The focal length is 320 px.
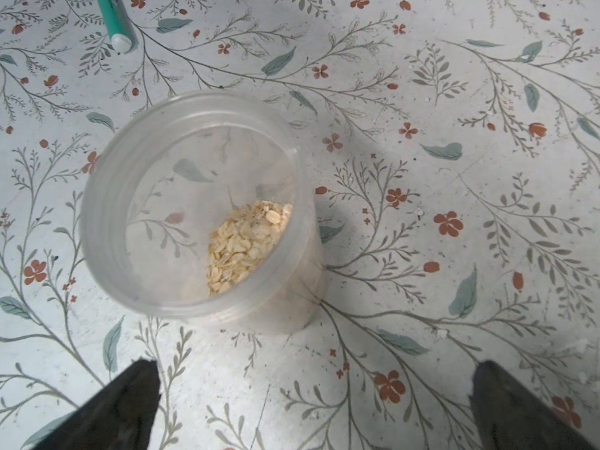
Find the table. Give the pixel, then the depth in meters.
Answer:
(493, 237), 0.193 meters

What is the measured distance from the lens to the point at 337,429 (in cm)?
17.6

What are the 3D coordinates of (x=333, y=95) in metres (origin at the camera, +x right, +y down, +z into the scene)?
(0.026, -0.093, 0.239)

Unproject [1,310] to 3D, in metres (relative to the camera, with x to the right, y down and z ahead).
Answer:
(-0.189, 0.049, 0.220)

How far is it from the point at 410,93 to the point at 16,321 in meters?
0.299

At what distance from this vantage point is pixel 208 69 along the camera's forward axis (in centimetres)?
26.1

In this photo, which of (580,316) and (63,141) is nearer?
(580,316)

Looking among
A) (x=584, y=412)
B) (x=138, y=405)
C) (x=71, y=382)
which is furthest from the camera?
(x=71, y=382)

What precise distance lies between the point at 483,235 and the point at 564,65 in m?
0.148

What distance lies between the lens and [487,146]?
8.32 inches

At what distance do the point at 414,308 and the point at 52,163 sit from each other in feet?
0.903

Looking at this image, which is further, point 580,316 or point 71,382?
point 71,382

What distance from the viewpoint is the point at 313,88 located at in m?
0.243

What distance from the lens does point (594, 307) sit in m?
0.175

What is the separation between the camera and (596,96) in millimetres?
212

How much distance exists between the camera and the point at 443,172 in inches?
8.25

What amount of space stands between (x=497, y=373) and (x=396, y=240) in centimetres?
11.9

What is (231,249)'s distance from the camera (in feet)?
0.553
